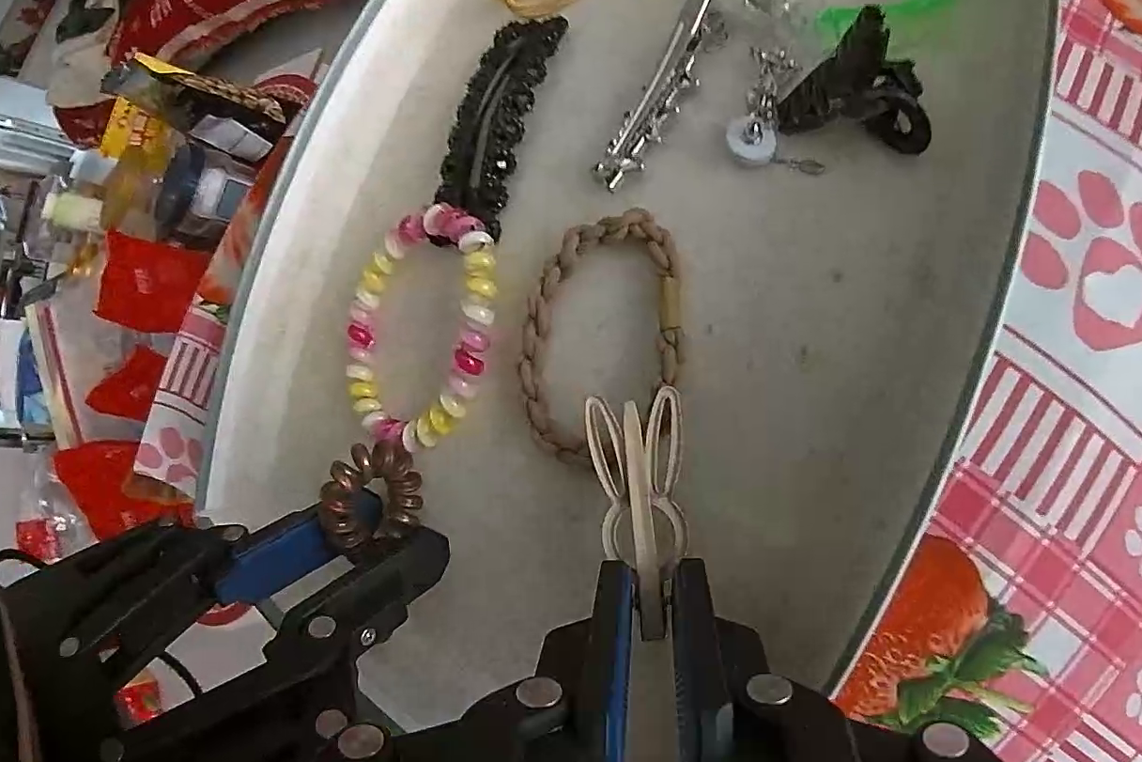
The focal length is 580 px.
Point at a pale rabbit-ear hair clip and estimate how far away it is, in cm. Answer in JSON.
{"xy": [638, 482], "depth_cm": 12.7}
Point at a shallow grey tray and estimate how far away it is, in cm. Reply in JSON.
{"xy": [841, 303], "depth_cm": 12.2}
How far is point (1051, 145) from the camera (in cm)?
10.4
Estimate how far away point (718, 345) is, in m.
0.132
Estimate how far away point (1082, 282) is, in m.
0.103
